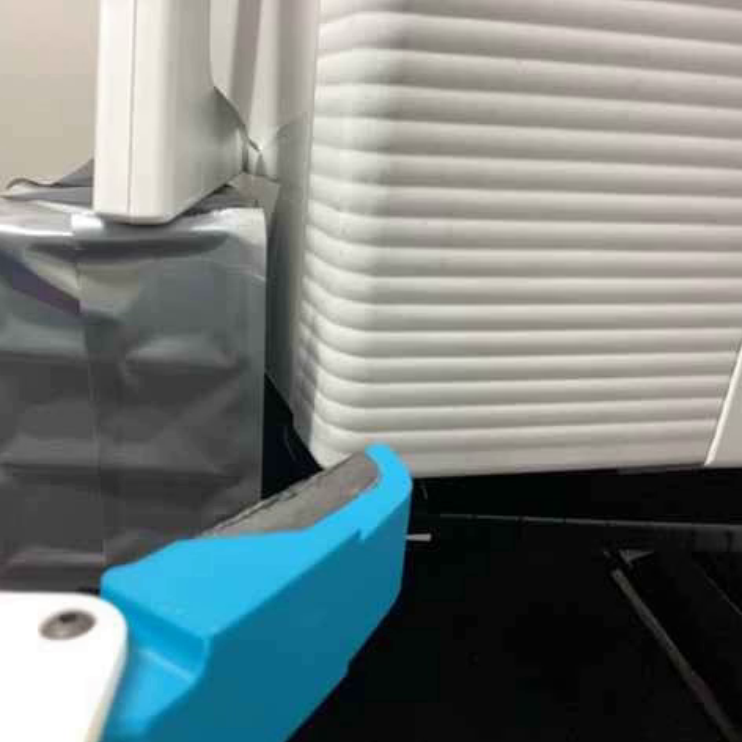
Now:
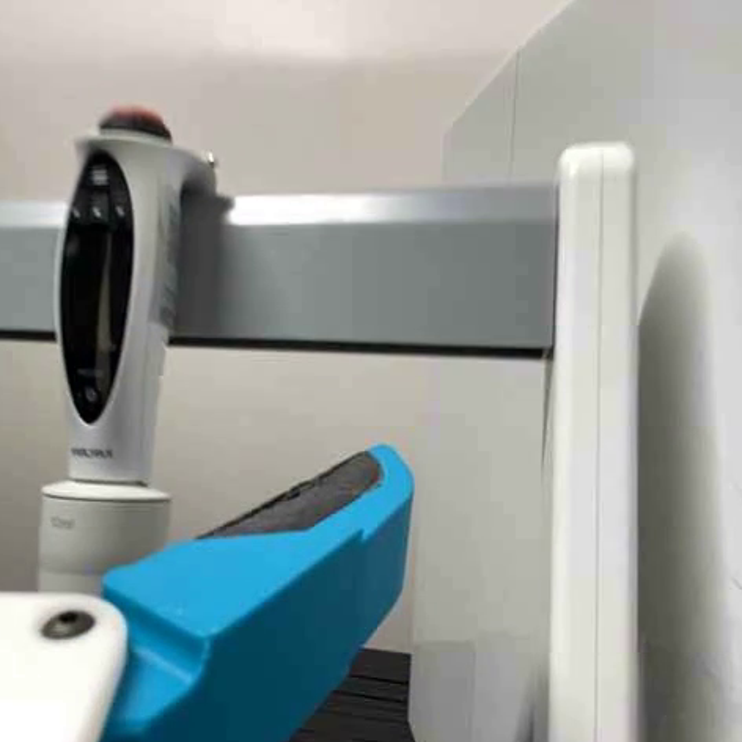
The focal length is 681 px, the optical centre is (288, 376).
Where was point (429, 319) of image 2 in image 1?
out of view
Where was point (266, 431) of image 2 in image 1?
[63, 51]
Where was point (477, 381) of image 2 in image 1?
out of view
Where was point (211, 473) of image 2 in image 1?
[7, 106]
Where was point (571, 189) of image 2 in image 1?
out of view
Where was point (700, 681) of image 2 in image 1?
out of view
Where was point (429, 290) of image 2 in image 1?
out of view
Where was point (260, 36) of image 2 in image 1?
out of view
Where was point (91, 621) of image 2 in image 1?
on the gripper
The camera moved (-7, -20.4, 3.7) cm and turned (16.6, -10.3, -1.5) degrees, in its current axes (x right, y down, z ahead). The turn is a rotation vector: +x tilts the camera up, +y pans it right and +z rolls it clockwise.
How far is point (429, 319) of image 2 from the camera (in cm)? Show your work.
Match in image 1: out of view, so can't triangulate
Estimated depth ≈ 20.4 cm
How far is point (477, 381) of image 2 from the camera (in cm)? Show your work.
Match in image 1: out of view, so can't triangulate
Estimated depth ≈ 38.4 cm
